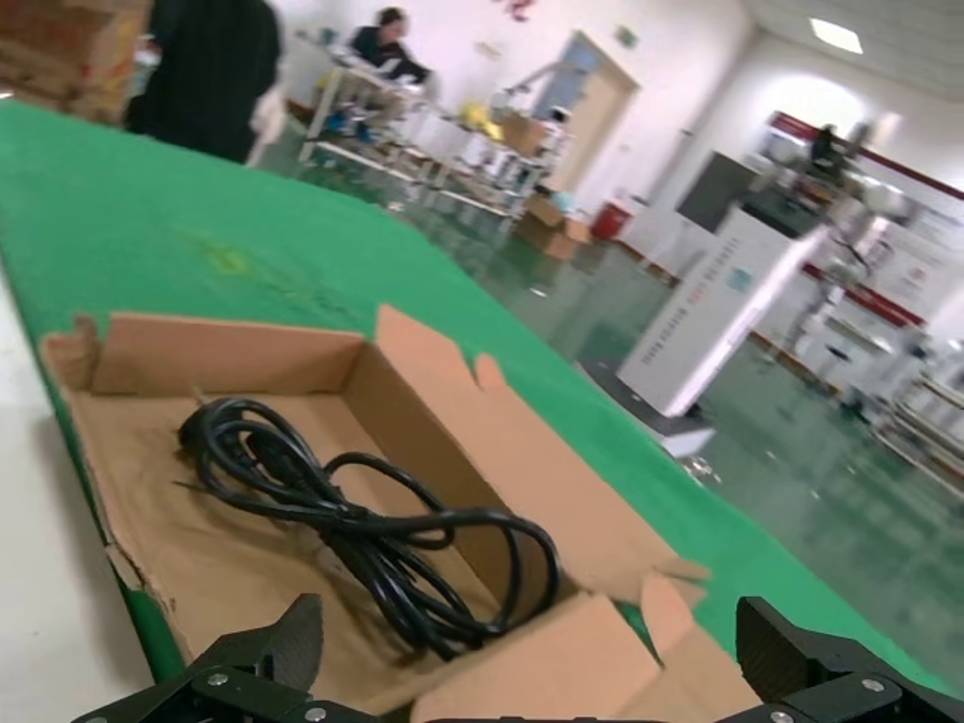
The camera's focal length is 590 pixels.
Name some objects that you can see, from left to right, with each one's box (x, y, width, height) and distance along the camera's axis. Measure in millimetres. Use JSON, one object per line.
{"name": "brown cardboard box", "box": [0, 0, 149, 117], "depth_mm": 1462}
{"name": "open cardboard box", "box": [42, 309, 716, 412], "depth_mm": 290}
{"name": "black coiled cable", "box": [179, 398, 381, 263], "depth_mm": 325}
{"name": "metal rack", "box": [298, 51, 253, 170], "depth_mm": 5478}
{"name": "brown cardboard box", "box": [500, 113, 47, 45], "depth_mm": 5085}
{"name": "brown cardboard box", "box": [515, 196, 75, 65], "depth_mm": 5501}
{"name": "white robot pedestal", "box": [581, 187, 247, 271], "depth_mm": 2213}
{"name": "red bin", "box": [592, 202, 41, 39], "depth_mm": 6509}

